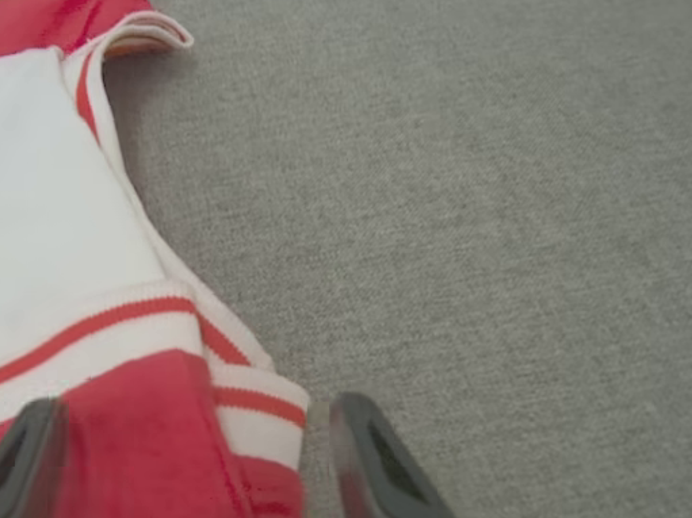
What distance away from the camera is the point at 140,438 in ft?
0.35

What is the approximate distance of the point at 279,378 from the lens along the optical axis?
126 mm

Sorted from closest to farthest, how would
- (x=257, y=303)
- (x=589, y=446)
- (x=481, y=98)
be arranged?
(x=589, y=446)
(x=257, y=303)
(x=481, y=98)

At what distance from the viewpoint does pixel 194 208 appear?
6.60 inches

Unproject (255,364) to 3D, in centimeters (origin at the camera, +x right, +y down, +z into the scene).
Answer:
(-1.7, 2.0, 12.8)

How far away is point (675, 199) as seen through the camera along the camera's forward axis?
0.17m

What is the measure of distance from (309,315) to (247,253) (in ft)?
0.08

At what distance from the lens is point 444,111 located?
0.633ft

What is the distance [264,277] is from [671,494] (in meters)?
0.09

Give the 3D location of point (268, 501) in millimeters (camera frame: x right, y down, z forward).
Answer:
(-12, 41, 107)

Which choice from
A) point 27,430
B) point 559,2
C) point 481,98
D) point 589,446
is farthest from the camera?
point 559,2

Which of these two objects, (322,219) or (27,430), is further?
(322,219)

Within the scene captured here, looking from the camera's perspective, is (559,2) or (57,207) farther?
(559,2)

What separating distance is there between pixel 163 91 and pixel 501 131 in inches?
3.80

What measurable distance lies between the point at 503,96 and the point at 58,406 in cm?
14.5

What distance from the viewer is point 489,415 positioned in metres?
0.13

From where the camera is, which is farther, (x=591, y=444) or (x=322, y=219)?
(x=322, y=219)

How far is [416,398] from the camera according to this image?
0.13m

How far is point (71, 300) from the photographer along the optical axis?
0.427ft

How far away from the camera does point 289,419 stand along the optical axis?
12.1 centimetres

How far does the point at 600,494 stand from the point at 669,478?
13 millimetres

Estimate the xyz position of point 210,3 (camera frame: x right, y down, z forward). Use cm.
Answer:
(-4.7, -8.7, 24.4)

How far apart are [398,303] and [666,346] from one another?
52mm
